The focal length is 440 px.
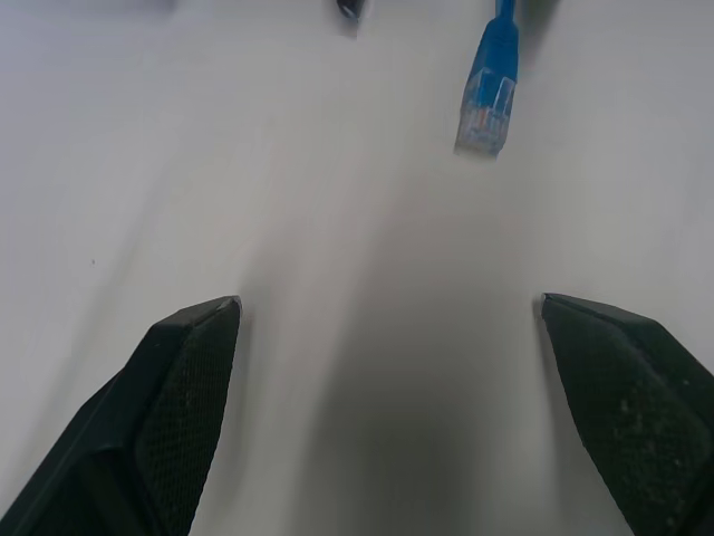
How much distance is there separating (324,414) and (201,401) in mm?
32

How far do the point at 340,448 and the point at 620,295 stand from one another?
0.241ft

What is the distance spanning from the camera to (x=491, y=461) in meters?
0.093

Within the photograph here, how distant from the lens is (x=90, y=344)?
11.2cm

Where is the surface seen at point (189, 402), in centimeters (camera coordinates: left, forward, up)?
(2.7, 7.1, -2.2)

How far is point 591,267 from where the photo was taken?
104mm

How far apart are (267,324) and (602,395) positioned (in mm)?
73

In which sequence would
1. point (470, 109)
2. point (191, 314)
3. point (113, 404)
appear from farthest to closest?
point (470, 109), point (191, 314), point (113, 404)

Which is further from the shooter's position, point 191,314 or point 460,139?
point 460,139

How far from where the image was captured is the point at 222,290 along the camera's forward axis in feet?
0.367

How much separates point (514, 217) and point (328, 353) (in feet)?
0.189

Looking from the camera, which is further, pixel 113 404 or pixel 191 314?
pixel 191 314

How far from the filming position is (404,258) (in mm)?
110

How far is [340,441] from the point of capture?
0.097 meters

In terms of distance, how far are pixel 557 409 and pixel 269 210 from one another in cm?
8.5

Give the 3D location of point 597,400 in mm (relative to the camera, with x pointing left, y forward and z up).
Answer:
(-43, 77, -23)

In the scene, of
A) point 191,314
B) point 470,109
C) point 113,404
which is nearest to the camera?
point 113,404

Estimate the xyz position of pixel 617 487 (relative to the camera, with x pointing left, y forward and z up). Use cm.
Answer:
(-4.2, 7.0, -3.5)

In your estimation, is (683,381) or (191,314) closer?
(683,381)

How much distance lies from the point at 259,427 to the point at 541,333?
0.068 m

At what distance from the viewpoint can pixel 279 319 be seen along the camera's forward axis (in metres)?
0.108

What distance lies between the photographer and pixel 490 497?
9.0 cm

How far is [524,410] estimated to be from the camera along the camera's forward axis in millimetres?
96
